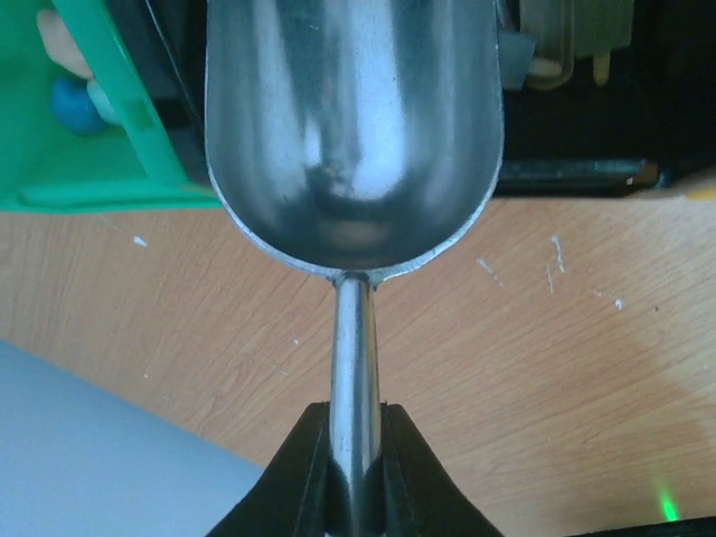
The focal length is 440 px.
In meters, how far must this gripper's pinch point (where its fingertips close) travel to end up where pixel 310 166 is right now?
0.063

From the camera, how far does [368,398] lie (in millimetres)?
77

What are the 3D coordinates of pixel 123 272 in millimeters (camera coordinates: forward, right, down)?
(263, -139, 1)

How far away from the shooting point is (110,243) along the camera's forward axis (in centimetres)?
24.6

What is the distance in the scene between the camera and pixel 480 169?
10.0cm

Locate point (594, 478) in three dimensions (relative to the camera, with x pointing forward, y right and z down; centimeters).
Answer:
(30.7, 17.1, 14.7)

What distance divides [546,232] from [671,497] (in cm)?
25.6

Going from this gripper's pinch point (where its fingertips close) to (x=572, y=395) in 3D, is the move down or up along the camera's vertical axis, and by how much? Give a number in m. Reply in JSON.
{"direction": "down", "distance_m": 0.037}

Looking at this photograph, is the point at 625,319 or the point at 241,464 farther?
the point at 241,464

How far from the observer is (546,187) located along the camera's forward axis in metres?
0.125

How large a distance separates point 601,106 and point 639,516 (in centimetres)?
34.4

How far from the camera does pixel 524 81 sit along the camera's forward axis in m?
0.135

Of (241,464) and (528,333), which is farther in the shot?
(241,464)

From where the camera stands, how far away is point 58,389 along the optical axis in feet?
1.364

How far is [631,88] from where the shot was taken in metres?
0.128

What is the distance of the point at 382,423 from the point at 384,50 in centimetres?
8.5

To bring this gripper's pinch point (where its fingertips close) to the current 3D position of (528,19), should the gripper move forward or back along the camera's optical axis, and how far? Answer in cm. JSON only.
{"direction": "forward", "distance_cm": 2.9}

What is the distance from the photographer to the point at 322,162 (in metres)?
0.110

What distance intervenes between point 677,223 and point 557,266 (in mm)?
46

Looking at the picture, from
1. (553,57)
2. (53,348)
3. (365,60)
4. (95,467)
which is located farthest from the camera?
(95,467)

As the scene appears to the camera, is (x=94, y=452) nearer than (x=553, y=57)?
No

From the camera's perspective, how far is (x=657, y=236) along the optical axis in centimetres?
17.0

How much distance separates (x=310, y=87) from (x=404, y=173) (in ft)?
0.102

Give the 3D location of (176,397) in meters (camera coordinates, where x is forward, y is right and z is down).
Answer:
(0.369, -0.150, 0.107)

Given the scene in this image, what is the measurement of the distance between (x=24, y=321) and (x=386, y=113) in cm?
35.8

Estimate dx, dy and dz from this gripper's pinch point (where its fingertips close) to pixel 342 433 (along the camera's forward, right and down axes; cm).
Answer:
(-2.1, -0.3, -0.7)

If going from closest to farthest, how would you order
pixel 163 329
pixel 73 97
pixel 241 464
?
pixel 73 97, pixel 163 329, pixel 241 464
